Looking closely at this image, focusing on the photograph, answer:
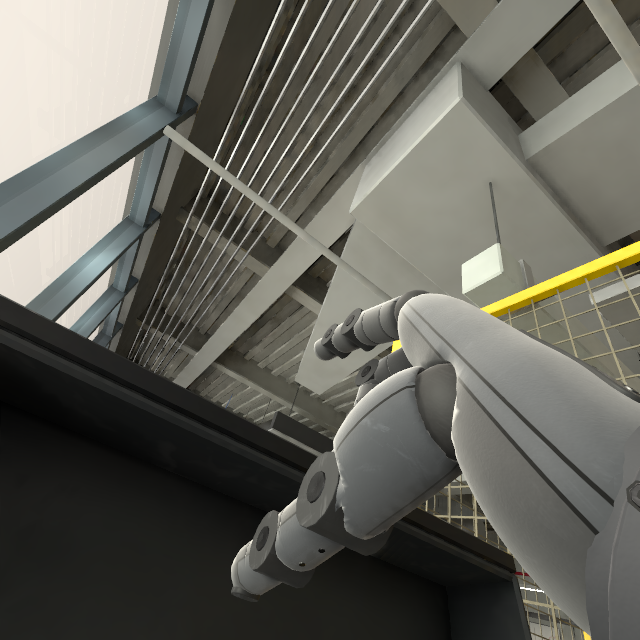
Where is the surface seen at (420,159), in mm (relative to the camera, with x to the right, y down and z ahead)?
(481, -767, 1587)

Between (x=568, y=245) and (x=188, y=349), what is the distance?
512.4 centimetres

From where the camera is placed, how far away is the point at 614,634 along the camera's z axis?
0.136 ft

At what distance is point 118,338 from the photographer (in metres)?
4.804

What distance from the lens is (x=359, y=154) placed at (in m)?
2.879

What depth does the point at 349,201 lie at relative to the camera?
2.488 m

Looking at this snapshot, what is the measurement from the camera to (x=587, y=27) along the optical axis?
195.1cm

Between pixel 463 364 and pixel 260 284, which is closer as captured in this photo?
pixel 463 364

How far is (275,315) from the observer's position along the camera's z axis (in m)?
4.896

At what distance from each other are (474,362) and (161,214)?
318.4cm

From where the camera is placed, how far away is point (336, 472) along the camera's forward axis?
97 millimetres

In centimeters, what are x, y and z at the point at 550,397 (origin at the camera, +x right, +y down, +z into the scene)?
(4.2, 1.4, 6.0)

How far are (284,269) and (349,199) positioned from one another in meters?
0.997

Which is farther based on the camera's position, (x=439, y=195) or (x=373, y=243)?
(x=373, y=243)

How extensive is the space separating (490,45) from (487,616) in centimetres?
224.4

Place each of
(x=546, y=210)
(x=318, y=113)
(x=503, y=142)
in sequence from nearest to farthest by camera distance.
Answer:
1. (x=503, y=142)
2. (x=546, y=210)
3. (x=318, y=113)

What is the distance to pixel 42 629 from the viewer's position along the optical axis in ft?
0.593

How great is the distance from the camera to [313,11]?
2.255 meters

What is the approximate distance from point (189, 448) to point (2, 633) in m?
0.120

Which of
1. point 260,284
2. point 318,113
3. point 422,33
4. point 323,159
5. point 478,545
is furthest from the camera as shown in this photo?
point 260,284

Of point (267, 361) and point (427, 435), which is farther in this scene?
point (267, 361)

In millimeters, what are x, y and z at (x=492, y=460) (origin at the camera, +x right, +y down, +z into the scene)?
(32, 26, 61)

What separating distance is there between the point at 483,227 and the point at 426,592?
1.783 meters
